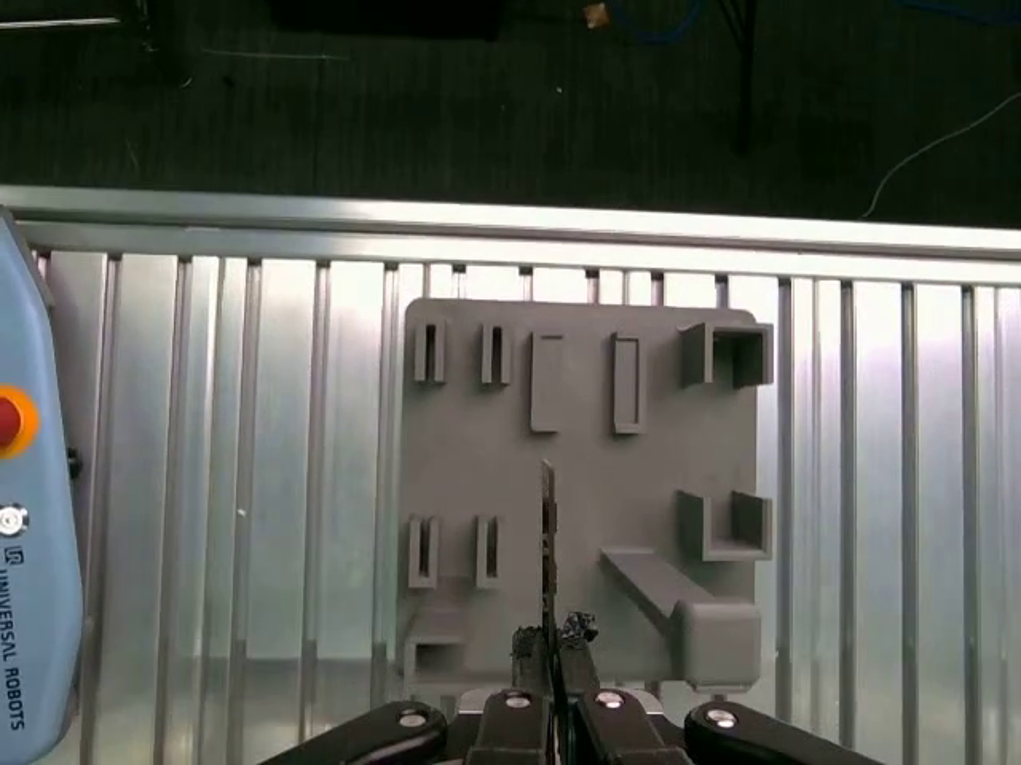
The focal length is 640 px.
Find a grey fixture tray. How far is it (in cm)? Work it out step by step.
Location: (632, 397)
Opposite edges: (401, 496), (755, 496)
Size in pixels = 755 - 401 = 354 px
True size ~ 19.7 cm
Distance from the camera = focal length * true size / size in pixels = 640 * 19.7 / 354 = 35.6 cm
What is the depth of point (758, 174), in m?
1.227
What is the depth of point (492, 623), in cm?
35.7
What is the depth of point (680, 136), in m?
1.217
